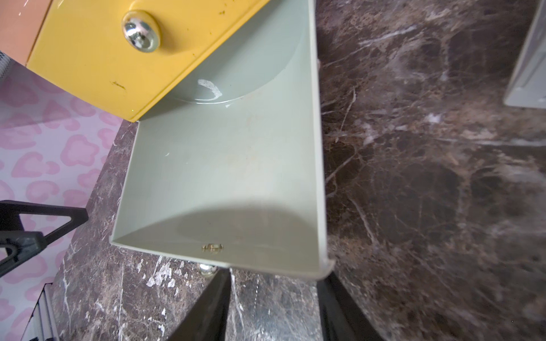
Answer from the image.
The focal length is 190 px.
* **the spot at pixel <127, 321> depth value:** 27.2 centimeters
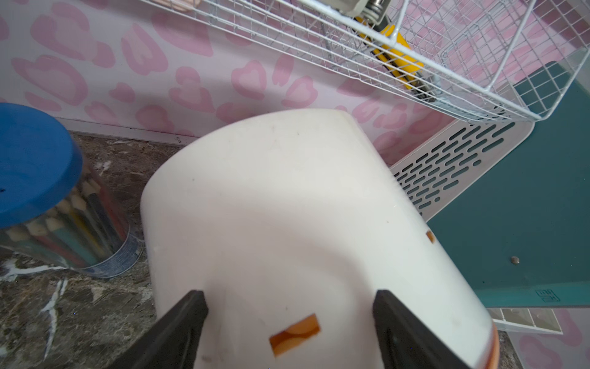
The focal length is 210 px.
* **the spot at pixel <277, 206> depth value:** 10.7 centimeters
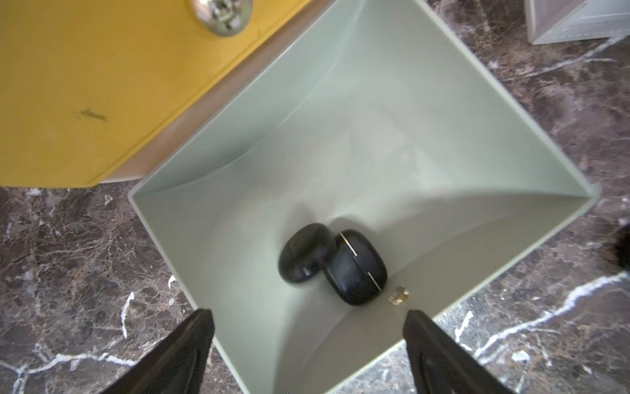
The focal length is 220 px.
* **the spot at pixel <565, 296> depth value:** 18.7 centimeters
